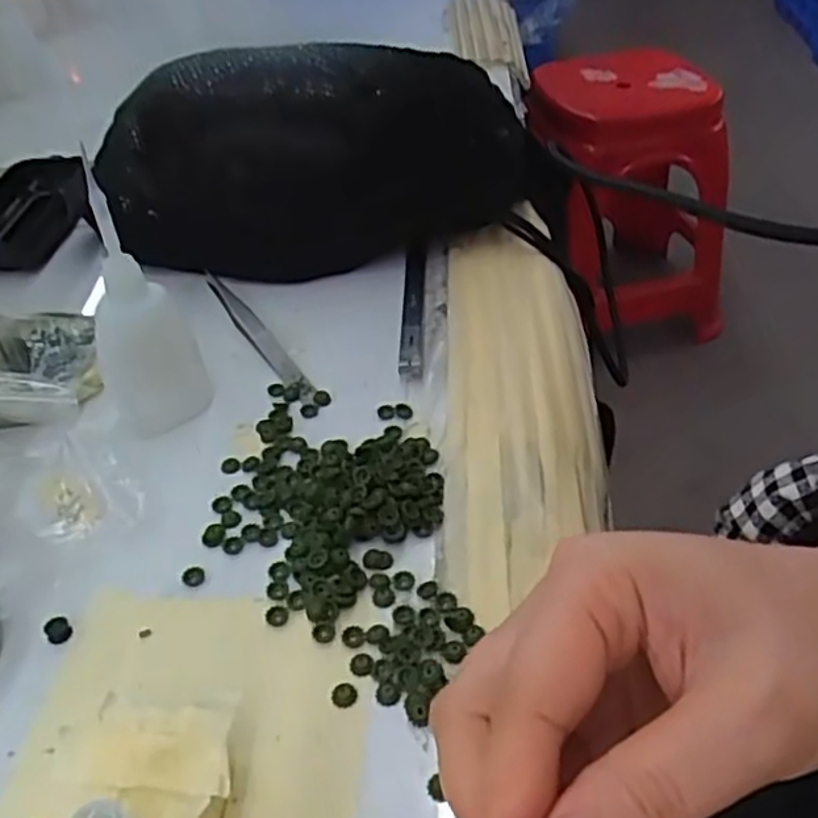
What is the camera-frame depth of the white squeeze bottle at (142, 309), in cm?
35.7
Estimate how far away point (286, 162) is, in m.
0.424
